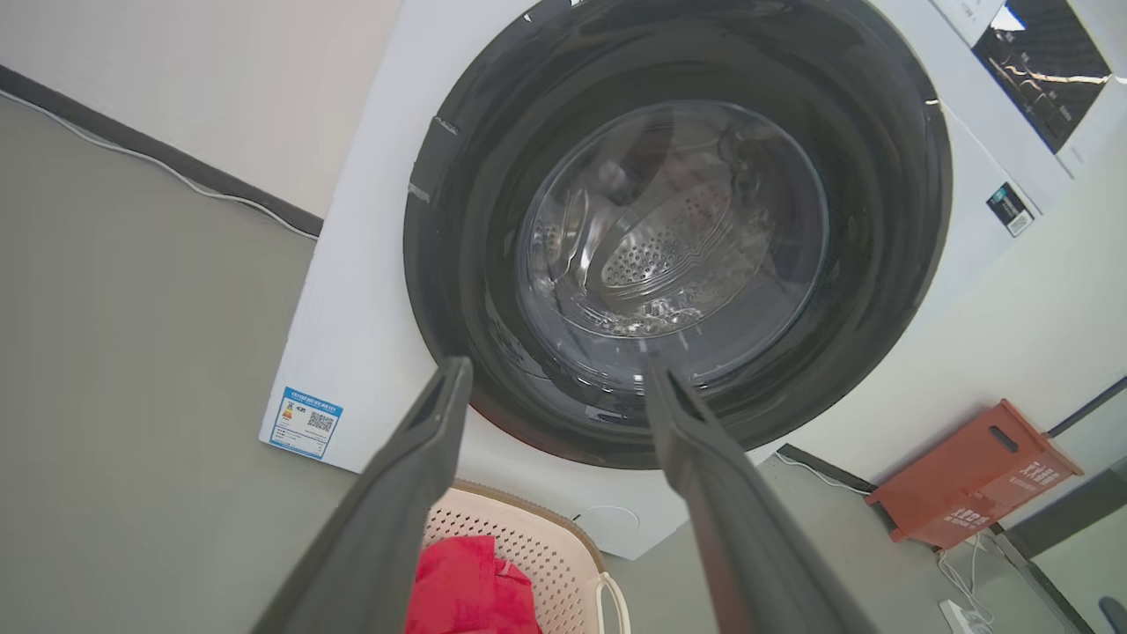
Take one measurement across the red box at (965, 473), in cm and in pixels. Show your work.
Real size: about 25.4 cm
Edges: (945, 442), (996, 519)
Apparent size = sqrt((996 - 945)^2 + (519 - 442)^2) = 92 px
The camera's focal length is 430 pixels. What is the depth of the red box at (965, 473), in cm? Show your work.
Depth = focal length * real size / apparent size = 430 * 25.4 / 92 = 118.7 cm
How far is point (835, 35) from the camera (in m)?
0.279
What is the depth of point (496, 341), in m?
0.426
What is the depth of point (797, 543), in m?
0.059
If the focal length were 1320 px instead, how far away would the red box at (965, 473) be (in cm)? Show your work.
Depth = focal length * real size / apparent size = 1320 * 25.4 / 92 = 364.4 cm
